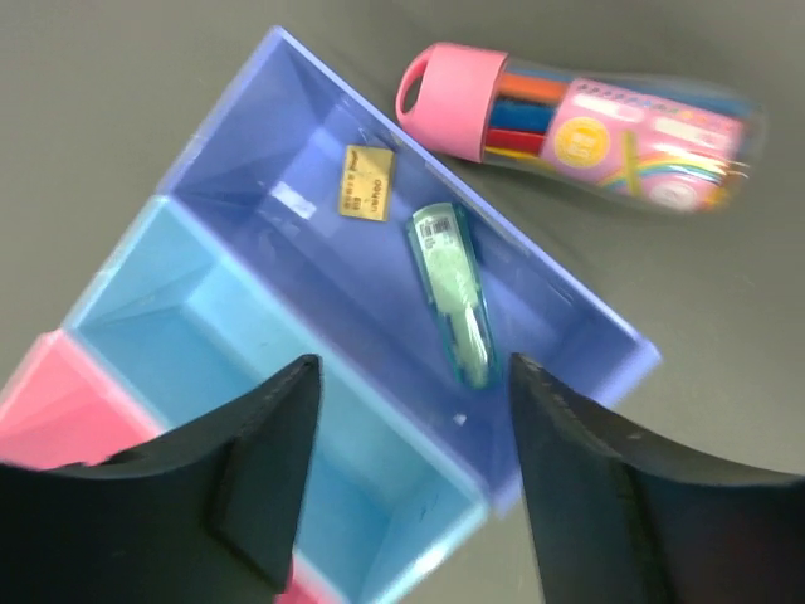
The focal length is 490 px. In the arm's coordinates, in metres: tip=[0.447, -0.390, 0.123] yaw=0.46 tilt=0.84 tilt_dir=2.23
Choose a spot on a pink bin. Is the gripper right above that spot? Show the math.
Pink bin: pixel (44, 403)
Where the gripper would land: (450, 335)
Offset right in the picture ≈ -0.186 m
Offset up in the picture ≈ -0.033 m
Picture right, in the arm's axes = (cos(yaw), sin(yaw)) = (cos(0.46), sin(0.46)) = (0.896, 0.444)
Picture up, in the arm's axes = (-sin(yaw), cos(yaw)) = (-0.444, 0.896)
Move = offset right × picture right + offset up × picture up = -0.186 × (0.896, 0.444) + (-0.033) × (-0.444, 0.896) = (-0.152, -0.112) m
Goal = tip + move = (0.447, -0.390) + (-0.152, -0.112) = (0.295, -0.502) m
Length of the move = √((-0.152)² + (-0.112)²) = 0.189 m
Lined up (within 0.02 m)? 0.189 ≥ 0.02, so no
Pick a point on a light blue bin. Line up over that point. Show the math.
Light blue bin: pixel (239, 340)
Where the gripper would land: (450, 335)
Offset right in the picture ≈ -0.113 m
Offset up in the picture ≈ -0.007 m
Picture right, in the arm's axes = (cos(yaw), sin(yaw)) = (cos(0.46), sin(0.46)) = (0.896, 0.444)
Picture up, in the arm's axes = (-sin(yaw), cos(yaw)) = (-0.444, 0.896)
Move = offset right × picture right + offset up × picture up = -0.113 × (0.896, 0.444) + (-0.007) × (-0.444, 0.896) = (-0.098, -0.056) m
Goal = tip + move = (0.447, -0.390) + (-0.098, -0.056) = (0.349, -0.446) m
Length of the move = √((-0.098)² + (-0.056)²) = 0.113 m
Already lined up (within 0.02 m)? 0.113 ≥ 0.02, so no
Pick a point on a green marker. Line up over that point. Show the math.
Green marker: pixel (452, 296)
Where the gripper would land: (450, 335)
Offset right in the picture ≈ 0.002 m
Offset up in the picture ≈ 0.018 m
Picture right, in the arm's axes = (cos(yaw), sin(yaw)) = (cos(0.46), sin(0.46)) = (0.896, 0.444)
Picture up, in the arm's axes = (-sin(yaw), cos(yaw)) = (-0.444, 0.896)
Move = offset right × picture right + offset up × picture up = 0.002 × (0.896, 0.444) + 0.018 × (-0.444, 0.896) = (-0.006, 0.017) m
Goal = tip + move = (0.447, -0.390) + (-0.006, 0.017) = (0.441, -0.373) m
Length of the move = √((-0.006)² + 0.017²) = 0.018 m
Already lined up (within 0.02 m)? 0.018 < 0.02, so yes
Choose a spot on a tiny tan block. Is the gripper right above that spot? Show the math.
Tiny tan block: pixel (366, 199)
Where the gripper would land: (450, 335)
Offset right in the picture ≈ -0.036 m
Offset up in the picture ≈ 0.062 m
Picture right, in the arm's axes = (cos(yaw), sin(yaw)) = (cos(0.46), sin(0.46)) = (0.896, 0.444)
Picture up, in the arm's axes = (-sin(yaw), cos(yaw)) = (-0.444, 0.896)
Move = offset right × picture right + offset up × picture up = -0.036 × (0.896, 0.444) + 0.062 × (-0.444, 0.896) = (-0.060, 0.040) m
Goal = tip + move = (0.447, -0.390) + (-0.060, 0.040) = (0.387, -0.350) m
Length of the move = √((-0.060)² + 0.040²) = 0.072 m
Lined up (within 0.02 m)? 0.072 ≥ 0.02, so no
